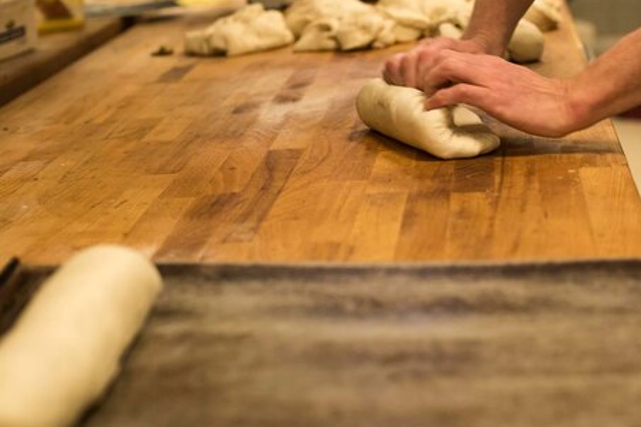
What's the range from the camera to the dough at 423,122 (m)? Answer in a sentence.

It's roughly 2.23 m from the lens.

